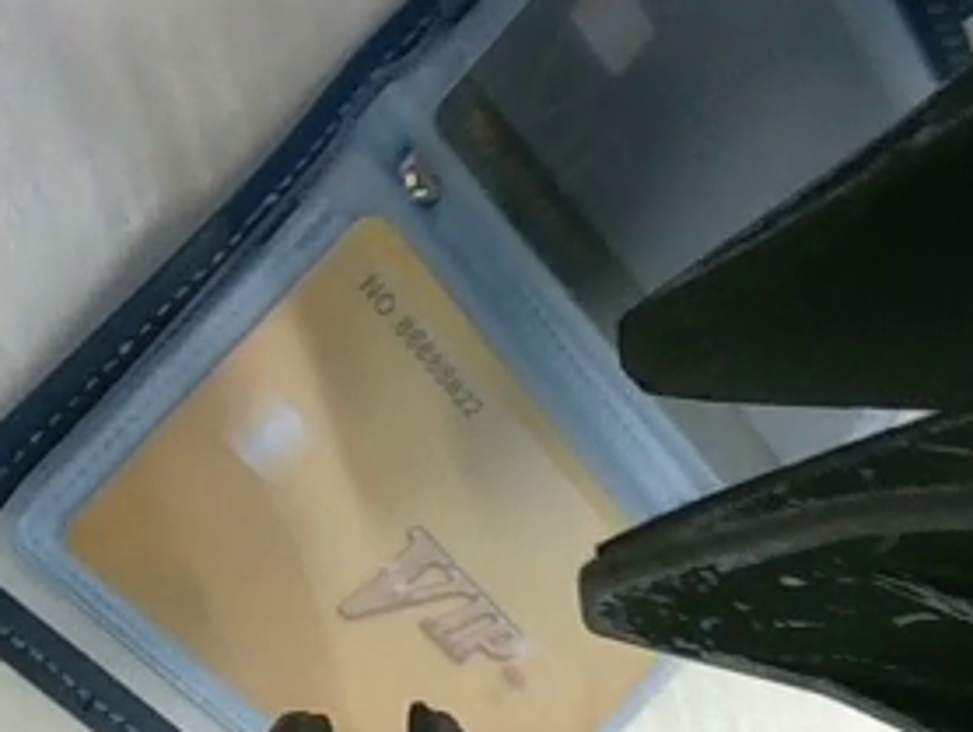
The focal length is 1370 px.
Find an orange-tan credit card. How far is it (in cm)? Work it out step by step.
Pixel: (358, 523)
Edges: (254, 706), (540, 413)
Span in pixels = √((540 − 254)² + (706 − 413)²) = 409 px
Physical span ≈ 5.5 cm
Depth = focal length × physical span / span in pixels = 1370 × 5.5 / 409 = 18.4 cm
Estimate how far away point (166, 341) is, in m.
0.161
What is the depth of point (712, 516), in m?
0.142
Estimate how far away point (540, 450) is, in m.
0.186
